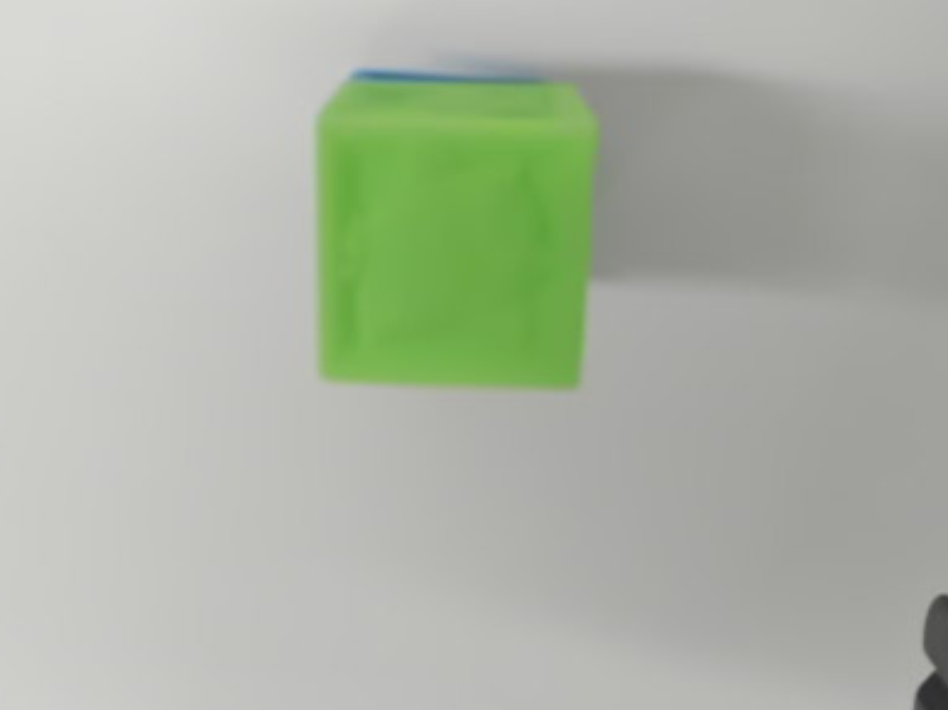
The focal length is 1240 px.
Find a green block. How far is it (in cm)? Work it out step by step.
Pixel: (454, 182)
Edge pixels: (318, 227), (590, 236)
Span in pixels = sqrt((590 - 318)**2 + (236 - 227)**2) = 272 px
True span ~ 5.3 cm
Depth = focal length * true span / span in pixels = 1240 * 5.3 / 272 = 24.2 cm
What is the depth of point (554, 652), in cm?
38.7
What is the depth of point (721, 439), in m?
0.366
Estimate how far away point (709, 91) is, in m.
0.338
